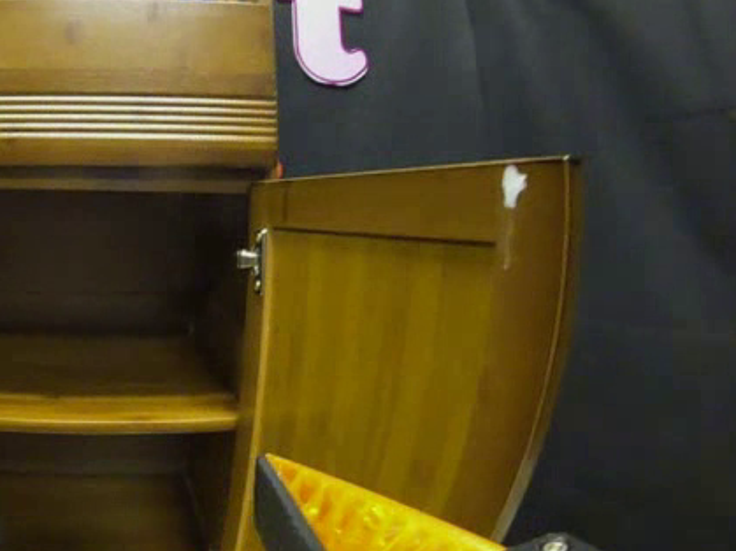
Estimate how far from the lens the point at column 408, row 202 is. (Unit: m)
Around 0.286 m
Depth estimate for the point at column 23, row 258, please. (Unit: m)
Around 0.701 m
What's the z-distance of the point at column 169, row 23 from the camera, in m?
Around 0.400 m
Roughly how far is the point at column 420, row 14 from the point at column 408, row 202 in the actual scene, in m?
Around 1.138 m
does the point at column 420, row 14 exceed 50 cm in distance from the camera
Yes
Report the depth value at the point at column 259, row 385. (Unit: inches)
Around 18.3 in
